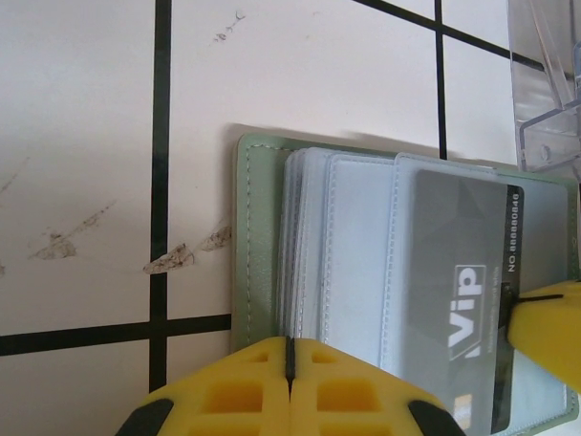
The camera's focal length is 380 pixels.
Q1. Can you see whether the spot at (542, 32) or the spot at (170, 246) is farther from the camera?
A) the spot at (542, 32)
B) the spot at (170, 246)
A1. A

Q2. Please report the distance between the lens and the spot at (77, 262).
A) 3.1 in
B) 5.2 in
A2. A

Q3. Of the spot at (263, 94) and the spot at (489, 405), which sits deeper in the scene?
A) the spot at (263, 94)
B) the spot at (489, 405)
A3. B

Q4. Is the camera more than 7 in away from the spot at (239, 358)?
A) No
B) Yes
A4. A

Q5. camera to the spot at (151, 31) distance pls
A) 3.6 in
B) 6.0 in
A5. A

